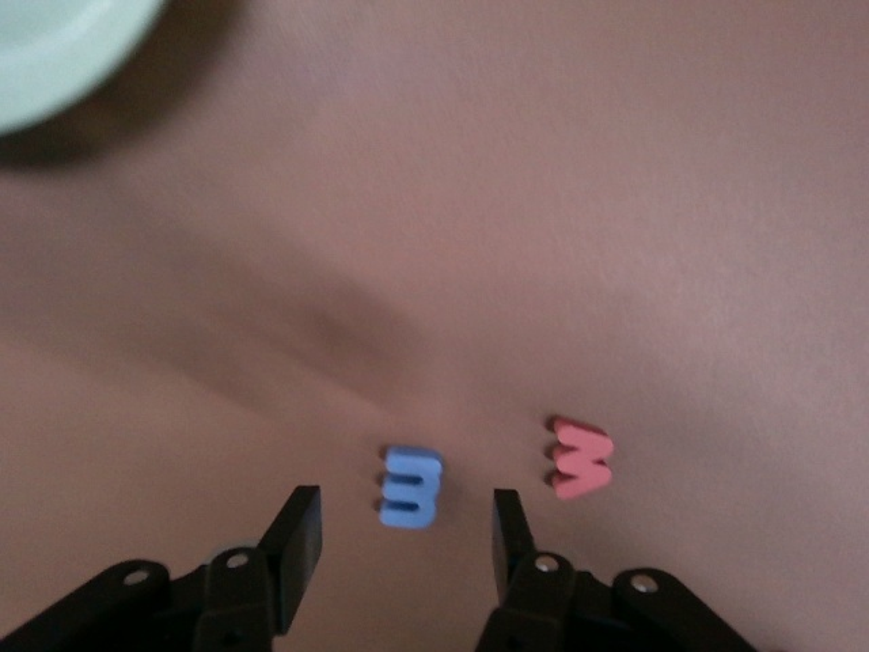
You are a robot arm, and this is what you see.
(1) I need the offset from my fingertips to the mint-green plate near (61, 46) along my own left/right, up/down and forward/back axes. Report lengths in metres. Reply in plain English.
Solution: 0.116 metres left, 0.156 metres up and 0.025 metres forward in the gripper frame.
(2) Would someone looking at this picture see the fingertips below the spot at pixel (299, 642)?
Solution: No.
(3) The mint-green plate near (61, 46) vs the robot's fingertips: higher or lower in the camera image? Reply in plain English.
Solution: In the camera image, the mint-green plate near (61, 46) appears higher than the robot's fingertips.
